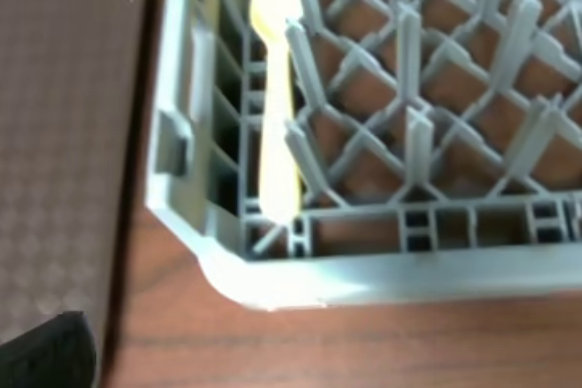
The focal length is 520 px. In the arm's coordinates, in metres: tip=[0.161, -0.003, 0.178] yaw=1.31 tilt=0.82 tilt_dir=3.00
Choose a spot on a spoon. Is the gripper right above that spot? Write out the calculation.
Spoon: pixel (282, 207)
Spot straight below the gripper: (383, 369)
Gap right in the image ≈ -0.051 m
Gap up in the image ≈ 0.079 m
Image right, in the arm's axes = (cos(yaw), sin(yaw)) = (cos(1.31), sin(1.31)) = (0.258, 0.966)
Image up, in the arm's axes = (-sin(yaw), cos(yaw)) = (-0.966, 0.258)
Move = gap right · image right + gap up · image up = -0.051 · (0.258, 0.966) + 0.079 · (-0.966, 0.258) = (-0.089, -0.029) m
New position = tip + move = (0.161, -0.003) + (-0.089, -0.029) = (0.072, -0.032) m
Length of the move = √((-0.089)² + (-0.029)²) = 0.094 m
Lined up (within 0.02 m)? 0.094 ≥ 0.02, so no
